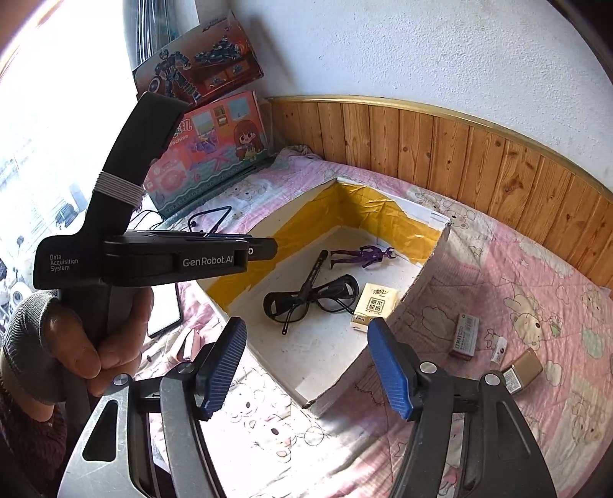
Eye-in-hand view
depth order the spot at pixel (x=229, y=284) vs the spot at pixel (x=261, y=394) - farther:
spot at pixel (x=229, y=284)
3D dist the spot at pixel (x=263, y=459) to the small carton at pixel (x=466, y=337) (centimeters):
31.8
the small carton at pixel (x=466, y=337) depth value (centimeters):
26.8
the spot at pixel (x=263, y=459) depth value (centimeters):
21.0
